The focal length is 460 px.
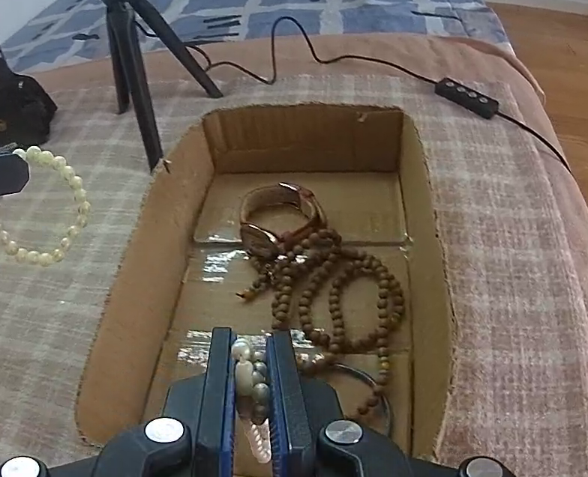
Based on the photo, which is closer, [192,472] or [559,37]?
[192,472]

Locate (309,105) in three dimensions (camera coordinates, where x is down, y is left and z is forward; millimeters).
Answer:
(-100, -13, 337)

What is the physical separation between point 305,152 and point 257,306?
0.135 m

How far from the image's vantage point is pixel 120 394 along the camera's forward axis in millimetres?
230

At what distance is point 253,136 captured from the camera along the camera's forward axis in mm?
360

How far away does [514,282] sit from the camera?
291 mm

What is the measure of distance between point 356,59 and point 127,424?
1.483 ft

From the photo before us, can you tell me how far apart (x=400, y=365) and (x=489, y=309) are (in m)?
0.075

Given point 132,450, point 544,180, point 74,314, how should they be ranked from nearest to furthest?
point 132,450, point 74,314, point 544,180

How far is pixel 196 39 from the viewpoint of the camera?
0.638 m

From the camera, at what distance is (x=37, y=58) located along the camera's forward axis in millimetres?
689

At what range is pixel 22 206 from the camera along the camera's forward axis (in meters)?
0.395

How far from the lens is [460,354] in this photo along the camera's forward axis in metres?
0.263

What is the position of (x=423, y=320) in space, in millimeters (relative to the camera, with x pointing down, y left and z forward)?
(47, -74, 252)

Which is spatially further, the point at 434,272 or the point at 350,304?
the point at 350,304

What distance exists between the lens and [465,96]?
42.5 centimetres

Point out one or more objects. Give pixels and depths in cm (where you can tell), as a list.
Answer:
- cream pearl-bead string [250,379]
- brown-strap wristwatch [284,214]: 34.2 cm
- pale green-white round-bead bracelet [48,210]

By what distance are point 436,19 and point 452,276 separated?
0.482 metres
